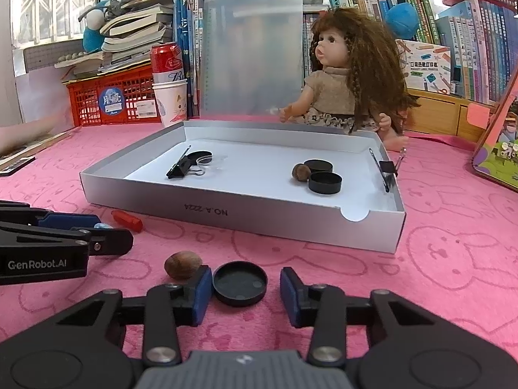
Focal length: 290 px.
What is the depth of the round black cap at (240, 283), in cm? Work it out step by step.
True size ≈ 2.7 cm
Edge pixels: (240, 260), (240, 307)
Apparent size = 307 - 260 = 47 px
Distance from the camera = focal length * true size / apparent size = 290 * 2.7 / 47 = 16.7 cm
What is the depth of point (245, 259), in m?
0.197
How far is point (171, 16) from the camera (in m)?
0.552
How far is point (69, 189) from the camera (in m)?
0.321
